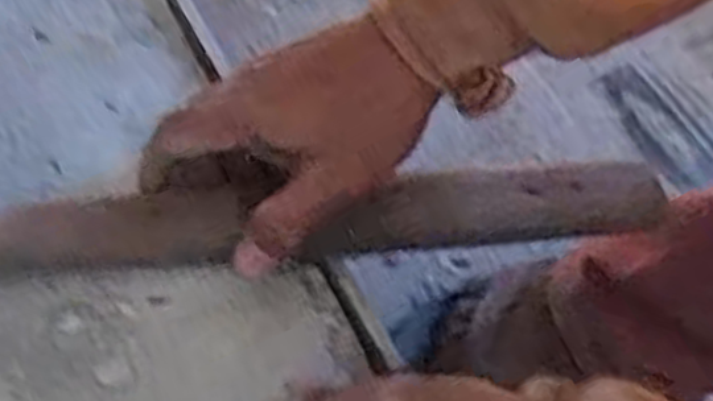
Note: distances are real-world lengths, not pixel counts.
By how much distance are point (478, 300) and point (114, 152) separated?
27.2 centimetres

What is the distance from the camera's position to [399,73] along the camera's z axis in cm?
39.0

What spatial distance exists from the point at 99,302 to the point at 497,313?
0.28 meters

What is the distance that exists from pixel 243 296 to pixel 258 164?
0.07 metres

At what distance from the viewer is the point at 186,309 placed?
44.3 cm

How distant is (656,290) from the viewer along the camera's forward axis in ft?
1.94

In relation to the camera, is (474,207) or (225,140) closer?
(225,140)

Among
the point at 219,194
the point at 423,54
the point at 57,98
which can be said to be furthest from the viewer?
the point at 57,98

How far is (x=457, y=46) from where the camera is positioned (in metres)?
0.39

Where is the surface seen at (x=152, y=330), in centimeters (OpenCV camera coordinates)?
(-9.2, 5.9, 43.7)

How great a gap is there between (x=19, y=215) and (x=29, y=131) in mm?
55

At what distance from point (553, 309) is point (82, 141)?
30.3cm

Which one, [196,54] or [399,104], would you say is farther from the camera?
[196,54]

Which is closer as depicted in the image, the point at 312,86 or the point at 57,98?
the point at 312,86

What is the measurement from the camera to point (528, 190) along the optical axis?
0.47 meters

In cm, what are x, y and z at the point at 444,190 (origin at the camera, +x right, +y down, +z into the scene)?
(3.9, -0.4, 46.0)

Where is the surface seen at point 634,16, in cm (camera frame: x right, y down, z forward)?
(9.8, -6.6, 37.7)

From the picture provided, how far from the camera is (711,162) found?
101.8 cm

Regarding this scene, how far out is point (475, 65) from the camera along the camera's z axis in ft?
1.27

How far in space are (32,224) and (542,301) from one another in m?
0.32

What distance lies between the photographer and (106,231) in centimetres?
43.3

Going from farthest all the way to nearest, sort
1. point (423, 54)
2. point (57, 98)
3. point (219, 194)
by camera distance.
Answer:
1. point (57, 98)
2. point (219, 194)
3. point (423, 54)

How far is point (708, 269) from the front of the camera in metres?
0.58
